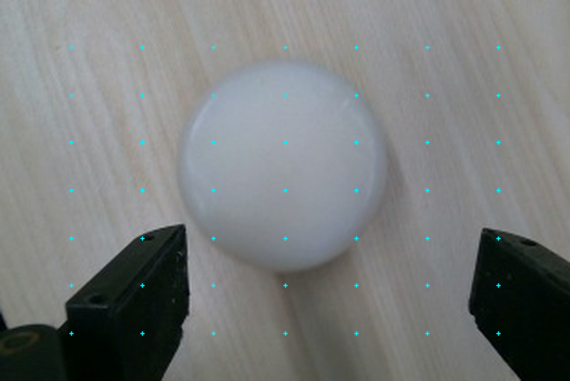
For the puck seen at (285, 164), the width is 60mm.
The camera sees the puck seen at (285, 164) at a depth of 117mm.
